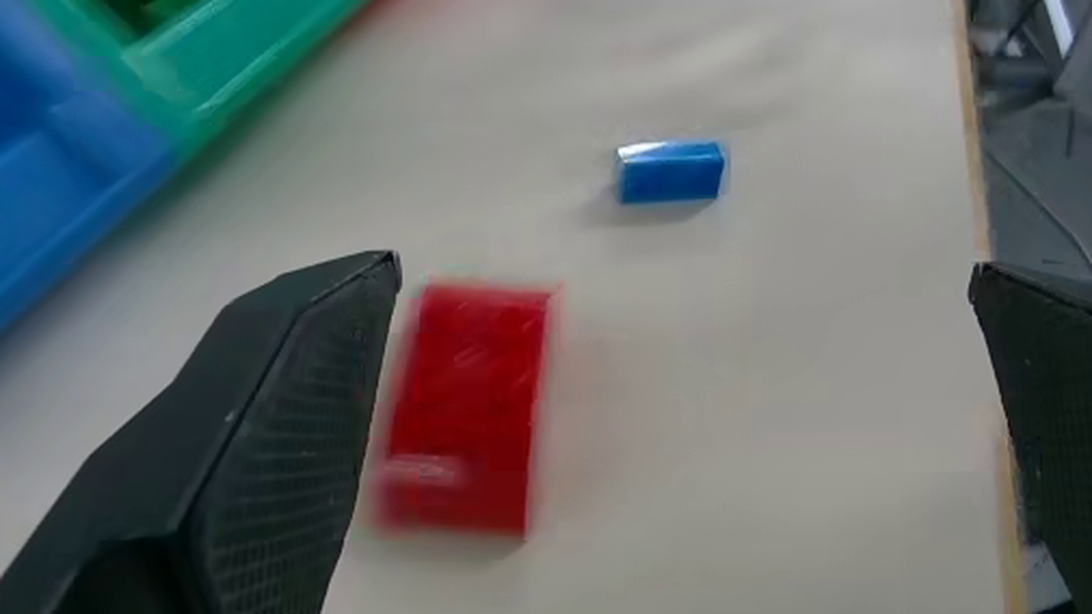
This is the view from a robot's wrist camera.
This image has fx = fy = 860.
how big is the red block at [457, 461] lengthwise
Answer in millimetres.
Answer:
53 millimetres end to end.
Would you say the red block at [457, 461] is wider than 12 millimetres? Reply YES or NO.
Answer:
YES
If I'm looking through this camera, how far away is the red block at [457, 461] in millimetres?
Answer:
I'd estimate 170 millimetres.
